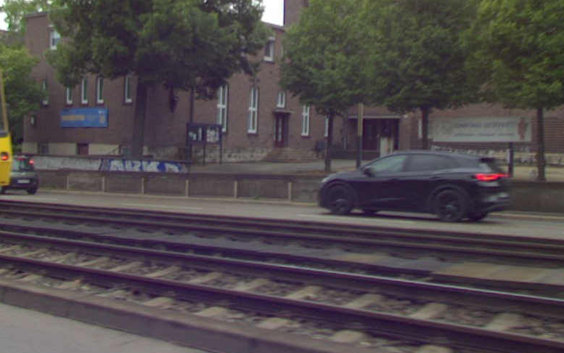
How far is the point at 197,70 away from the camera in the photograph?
96.7ft

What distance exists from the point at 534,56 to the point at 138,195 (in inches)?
592

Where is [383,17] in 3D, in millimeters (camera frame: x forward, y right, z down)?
(29677, 4063, -6302)

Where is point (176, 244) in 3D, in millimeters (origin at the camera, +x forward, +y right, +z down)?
(9815, -1442, 898)

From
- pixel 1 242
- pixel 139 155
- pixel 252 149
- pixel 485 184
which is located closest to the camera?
pixel 1 242

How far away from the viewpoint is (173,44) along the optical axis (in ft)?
92.0

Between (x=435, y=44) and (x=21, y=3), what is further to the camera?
(x=21, y=3)

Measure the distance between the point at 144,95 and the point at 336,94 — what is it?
8.61m

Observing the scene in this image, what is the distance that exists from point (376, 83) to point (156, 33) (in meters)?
9.62

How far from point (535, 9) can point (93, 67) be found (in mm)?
19607

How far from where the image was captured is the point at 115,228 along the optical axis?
1233 cm

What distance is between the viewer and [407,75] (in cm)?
2925

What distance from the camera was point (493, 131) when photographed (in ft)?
98.6

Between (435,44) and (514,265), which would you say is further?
(435,44)

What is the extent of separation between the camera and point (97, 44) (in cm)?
2862

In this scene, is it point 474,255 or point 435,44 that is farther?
point 435,44

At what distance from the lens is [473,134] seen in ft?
100

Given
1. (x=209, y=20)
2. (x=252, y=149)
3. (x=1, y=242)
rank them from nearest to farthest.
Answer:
(x=1, y=242) → (x=209, y=20) → (x=252, y=149)

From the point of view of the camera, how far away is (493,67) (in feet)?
91.3

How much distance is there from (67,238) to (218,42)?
19.2 m

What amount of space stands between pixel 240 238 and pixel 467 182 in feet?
24.3

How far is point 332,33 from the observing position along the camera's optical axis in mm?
32652

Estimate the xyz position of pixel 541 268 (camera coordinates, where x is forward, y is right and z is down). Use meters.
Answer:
(8.54, 2.89, 0.99)
